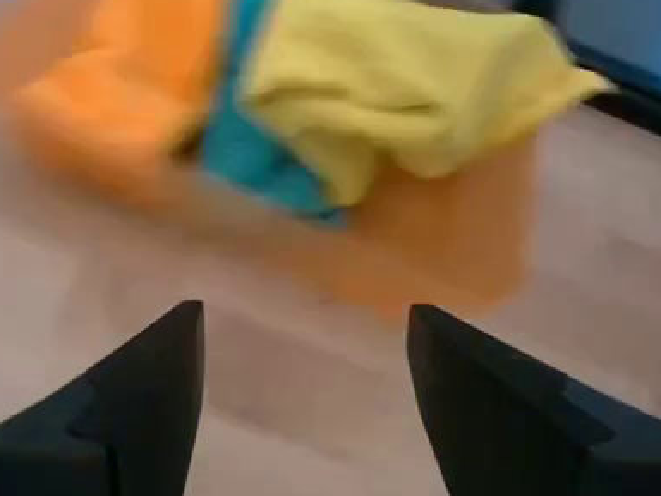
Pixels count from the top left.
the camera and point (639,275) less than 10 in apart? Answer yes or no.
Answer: no
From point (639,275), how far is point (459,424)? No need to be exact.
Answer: 13 in
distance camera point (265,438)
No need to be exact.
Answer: 10 in
